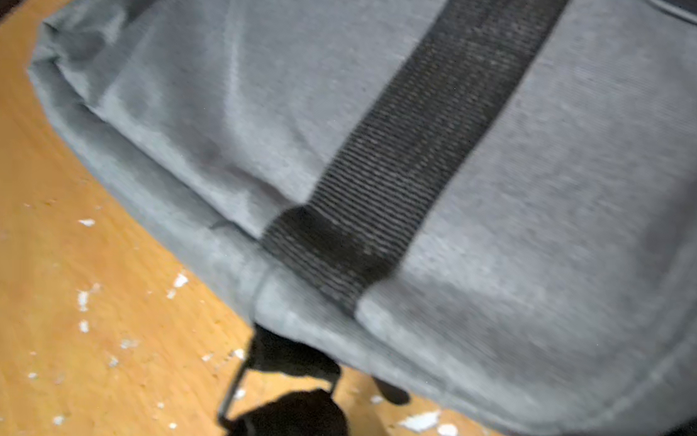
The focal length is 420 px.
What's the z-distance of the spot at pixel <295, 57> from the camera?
Its depth is about 6.1 inches.
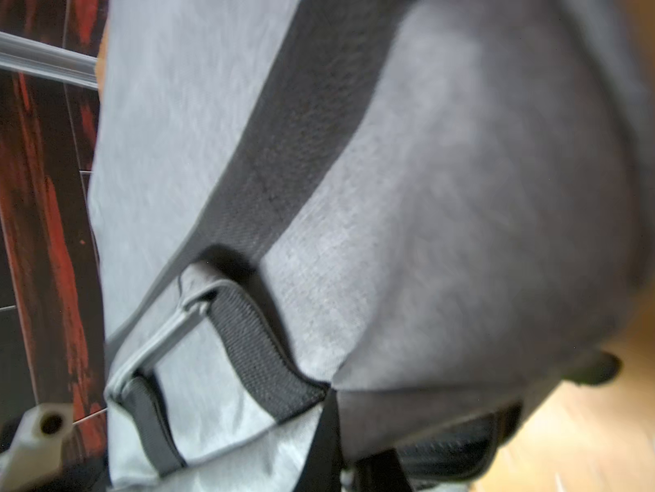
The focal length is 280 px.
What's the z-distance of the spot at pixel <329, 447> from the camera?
Its depth is about 2.7 inches.
